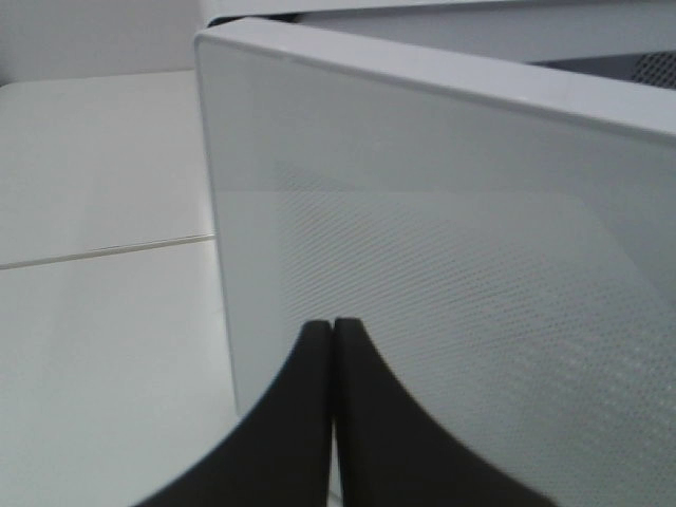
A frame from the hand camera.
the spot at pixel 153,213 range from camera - 57.5cm
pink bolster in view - no
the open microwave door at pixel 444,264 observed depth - 17.5cm
